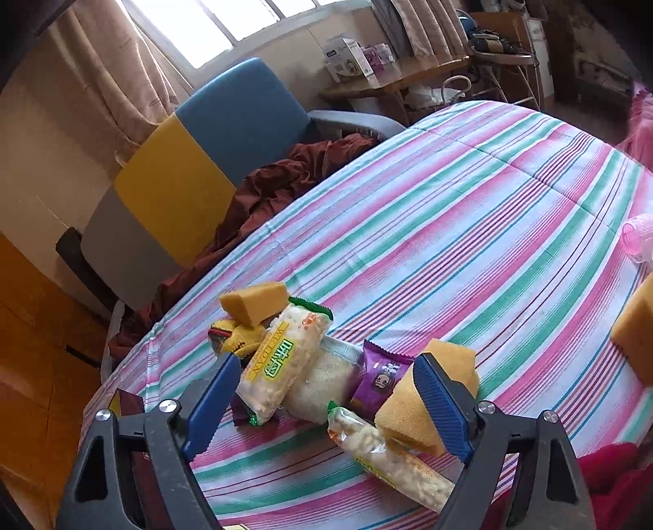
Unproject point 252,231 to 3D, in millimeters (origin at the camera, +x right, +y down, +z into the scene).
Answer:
(-136, -100, 452)

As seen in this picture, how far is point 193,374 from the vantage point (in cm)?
30.3

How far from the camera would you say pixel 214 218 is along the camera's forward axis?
2.769 feet

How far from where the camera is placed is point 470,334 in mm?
174

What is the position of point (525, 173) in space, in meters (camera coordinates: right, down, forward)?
(0.254, -0.141, 0.219)

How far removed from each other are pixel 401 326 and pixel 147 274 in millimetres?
1040

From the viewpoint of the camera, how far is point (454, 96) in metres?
0.65

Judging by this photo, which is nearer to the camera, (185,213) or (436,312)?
(436,312)

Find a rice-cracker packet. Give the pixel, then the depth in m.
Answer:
[282,363], 0.174 m

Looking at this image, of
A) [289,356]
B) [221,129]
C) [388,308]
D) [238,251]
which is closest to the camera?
[289,356]

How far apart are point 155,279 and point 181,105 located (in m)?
0.71

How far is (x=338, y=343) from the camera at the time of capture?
0.19 meters

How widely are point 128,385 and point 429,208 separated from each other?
64.6 cm

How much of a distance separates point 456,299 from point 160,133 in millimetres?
1019

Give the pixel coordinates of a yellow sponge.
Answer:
(420, 404)

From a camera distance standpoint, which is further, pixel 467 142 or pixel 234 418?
pixel 467 142

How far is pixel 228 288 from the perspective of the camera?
37.3 centimetres

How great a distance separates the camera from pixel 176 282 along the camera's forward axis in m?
0.45

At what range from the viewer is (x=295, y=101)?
0.72 metres
